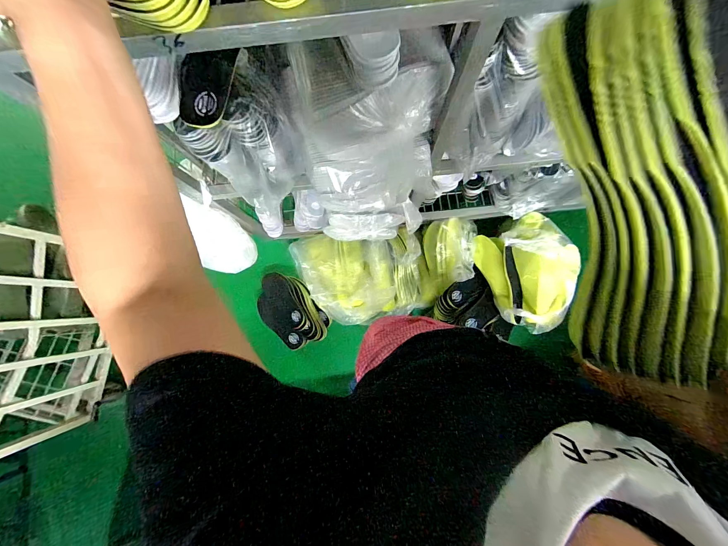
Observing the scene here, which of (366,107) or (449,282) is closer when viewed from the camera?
(366,107)

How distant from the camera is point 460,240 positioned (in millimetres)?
1103

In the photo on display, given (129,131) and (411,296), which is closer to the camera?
(129,131)

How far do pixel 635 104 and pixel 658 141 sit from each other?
0.022m

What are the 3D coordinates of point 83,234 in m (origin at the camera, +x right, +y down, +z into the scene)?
(-0.186, -0.026, 0.203)

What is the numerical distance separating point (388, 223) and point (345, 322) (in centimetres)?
39.7

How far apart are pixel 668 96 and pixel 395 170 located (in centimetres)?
45.3

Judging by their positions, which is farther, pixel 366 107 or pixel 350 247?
pixel 350 247

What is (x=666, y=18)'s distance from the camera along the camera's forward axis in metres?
0.134

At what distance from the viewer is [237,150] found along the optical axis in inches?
21.09

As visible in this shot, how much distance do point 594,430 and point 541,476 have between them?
0.080 metres

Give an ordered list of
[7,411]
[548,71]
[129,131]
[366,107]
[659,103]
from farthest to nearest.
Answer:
1. [7,411]
2. [366,107]
3. [129,131]
4. [548,71]
5. [659,103]

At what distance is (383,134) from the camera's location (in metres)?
0.513

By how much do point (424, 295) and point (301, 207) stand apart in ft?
1.820

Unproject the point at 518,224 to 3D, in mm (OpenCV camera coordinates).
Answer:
(543, -172, 1085)

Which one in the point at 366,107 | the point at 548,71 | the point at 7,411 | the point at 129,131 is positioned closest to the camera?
the point at 548,71

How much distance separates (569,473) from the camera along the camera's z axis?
0.156 m

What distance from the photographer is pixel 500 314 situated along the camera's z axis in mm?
1080

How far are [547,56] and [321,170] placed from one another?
445mm

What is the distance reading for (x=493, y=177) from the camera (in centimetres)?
97.0

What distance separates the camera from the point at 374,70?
0.407 metres

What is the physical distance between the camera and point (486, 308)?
1086mm

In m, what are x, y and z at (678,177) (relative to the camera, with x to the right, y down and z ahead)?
(0.162, -0.049, 0.159)
